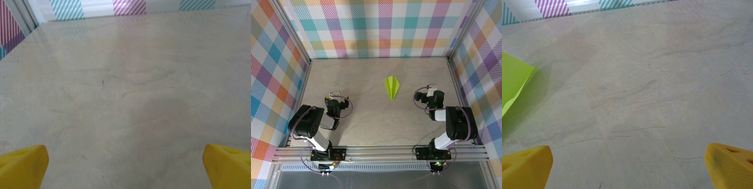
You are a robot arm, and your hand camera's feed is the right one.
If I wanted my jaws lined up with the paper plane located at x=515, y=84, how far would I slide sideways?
Left 17.1 centimeters
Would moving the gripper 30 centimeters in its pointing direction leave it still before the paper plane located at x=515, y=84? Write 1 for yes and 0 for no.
0
